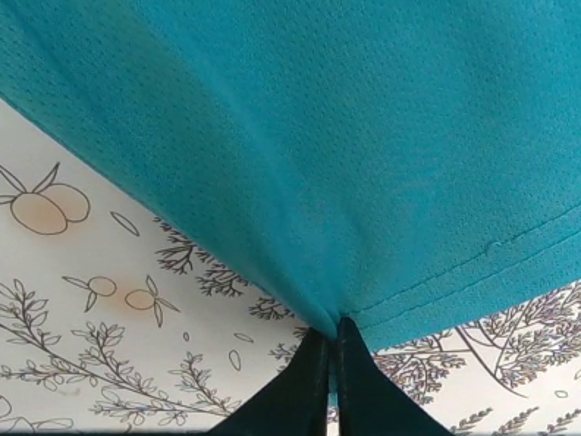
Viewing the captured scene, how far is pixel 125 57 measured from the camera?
100 mm

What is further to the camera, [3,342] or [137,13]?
[3,342]

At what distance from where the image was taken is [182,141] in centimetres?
11.0

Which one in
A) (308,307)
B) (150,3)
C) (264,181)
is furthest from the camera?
(308,307)

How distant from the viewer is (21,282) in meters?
0.128

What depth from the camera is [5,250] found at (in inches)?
4.80

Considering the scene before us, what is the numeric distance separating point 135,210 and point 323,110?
4.2cm

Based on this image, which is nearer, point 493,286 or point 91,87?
point 91,87

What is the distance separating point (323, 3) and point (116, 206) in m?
0.056

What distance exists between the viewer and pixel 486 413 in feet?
0.613

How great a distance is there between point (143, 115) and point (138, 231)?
0.026 m

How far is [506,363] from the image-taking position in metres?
0.168

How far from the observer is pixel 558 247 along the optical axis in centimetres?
13.4

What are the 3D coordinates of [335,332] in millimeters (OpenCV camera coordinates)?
(10, 27, 132)

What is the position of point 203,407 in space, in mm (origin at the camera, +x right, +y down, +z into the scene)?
(-25, 55, 166)

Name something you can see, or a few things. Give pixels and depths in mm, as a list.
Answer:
- hem (572,231): 131 mm

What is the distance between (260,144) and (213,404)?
8.8 cm

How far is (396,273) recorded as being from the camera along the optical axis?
0.447ft
